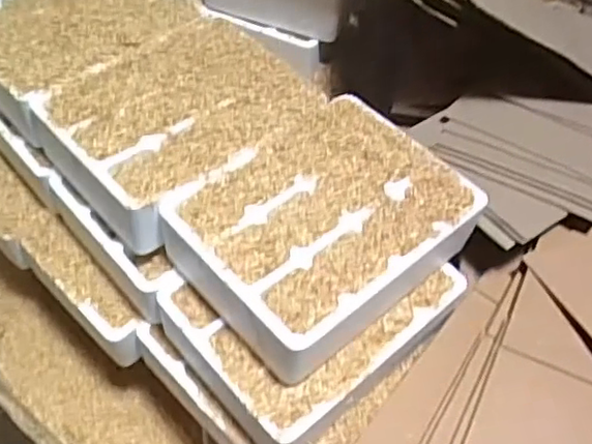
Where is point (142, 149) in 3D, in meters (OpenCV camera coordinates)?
(-0.142, -0.067, 0.578)

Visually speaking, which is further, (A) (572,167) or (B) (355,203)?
(A) (572,167)

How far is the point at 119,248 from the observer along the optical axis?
0.60 m

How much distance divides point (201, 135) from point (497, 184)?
0.30 meters

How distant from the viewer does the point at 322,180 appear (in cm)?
57.4

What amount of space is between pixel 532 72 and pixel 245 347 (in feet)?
1.34

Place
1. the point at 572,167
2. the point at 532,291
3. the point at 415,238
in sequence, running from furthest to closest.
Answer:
the point at 572,167, the point at 532,291, the point at 415,238

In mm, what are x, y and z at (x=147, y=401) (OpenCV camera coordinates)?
(-184, 222, 767)

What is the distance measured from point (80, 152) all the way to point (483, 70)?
0.43 meters

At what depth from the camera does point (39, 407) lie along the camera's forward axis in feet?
2.48

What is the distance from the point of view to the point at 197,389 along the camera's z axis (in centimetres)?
60.0

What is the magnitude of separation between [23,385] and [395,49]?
2.133ft

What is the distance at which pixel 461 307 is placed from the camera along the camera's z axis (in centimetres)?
64.0

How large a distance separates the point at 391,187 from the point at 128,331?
0.30 metres

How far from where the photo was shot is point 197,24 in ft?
2.28

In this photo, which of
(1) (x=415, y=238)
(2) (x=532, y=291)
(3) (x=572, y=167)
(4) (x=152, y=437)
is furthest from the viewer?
(4) (x=152, y=437)

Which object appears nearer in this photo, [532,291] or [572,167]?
[532,291]

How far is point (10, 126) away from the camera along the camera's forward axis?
678mm

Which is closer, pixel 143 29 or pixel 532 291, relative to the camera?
pixel 532 291

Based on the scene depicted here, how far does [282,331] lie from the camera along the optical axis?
1.572ft

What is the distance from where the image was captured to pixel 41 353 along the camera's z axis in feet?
2.63

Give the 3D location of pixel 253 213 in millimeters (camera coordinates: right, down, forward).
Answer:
(-38, -7, 548)

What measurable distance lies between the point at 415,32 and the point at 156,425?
1.933 ft
